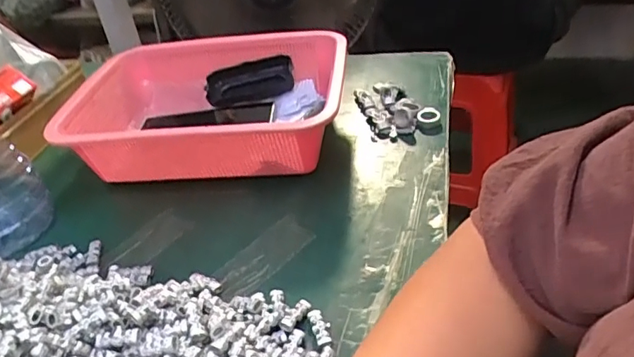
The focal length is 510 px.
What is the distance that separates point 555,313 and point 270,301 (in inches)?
8.17

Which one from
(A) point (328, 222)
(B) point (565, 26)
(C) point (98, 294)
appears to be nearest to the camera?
(C) point (98, 294)

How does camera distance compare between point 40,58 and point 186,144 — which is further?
point 40,58

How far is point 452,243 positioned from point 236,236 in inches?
8.61

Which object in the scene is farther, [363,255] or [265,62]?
[265,62]

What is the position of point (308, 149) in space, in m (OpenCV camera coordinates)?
(-0.008, -0.028, 0.490)

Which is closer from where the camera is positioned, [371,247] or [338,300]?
[338,300]

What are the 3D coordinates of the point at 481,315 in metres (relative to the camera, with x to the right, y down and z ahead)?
(0.090, 0.075, 0.276)

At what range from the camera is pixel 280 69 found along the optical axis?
61.7 centimetres

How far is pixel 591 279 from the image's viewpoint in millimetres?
248

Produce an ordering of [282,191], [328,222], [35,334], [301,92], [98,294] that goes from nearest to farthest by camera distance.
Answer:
1. [35,334]
2. [98,294]
3. [328,222]
4. [282,191]
5. [301,92]

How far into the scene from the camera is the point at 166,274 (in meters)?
0.444

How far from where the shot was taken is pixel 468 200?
138.9cm

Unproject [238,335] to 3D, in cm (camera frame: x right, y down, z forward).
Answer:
(-5.5, 11.0, 35.5)

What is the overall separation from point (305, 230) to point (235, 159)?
0.104 metres

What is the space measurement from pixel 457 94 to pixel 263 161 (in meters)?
0.758

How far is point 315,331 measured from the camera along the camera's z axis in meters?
0.372

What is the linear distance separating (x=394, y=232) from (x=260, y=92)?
259 millimetres

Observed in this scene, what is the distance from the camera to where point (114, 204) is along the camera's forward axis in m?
0.537

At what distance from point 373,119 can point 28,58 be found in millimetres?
428

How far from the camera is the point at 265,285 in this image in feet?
1.366

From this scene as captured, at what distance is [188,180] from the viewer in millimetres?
542

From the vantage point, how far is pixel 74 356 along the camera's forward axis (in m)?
0.341
